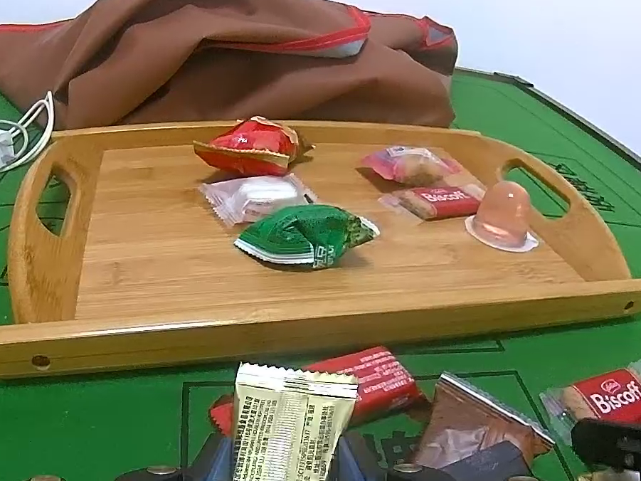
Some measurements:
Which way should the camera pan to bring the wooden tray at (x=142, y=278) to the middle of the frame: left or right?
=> left
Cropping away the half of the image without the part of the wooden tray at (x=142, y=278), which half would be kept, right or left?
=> left
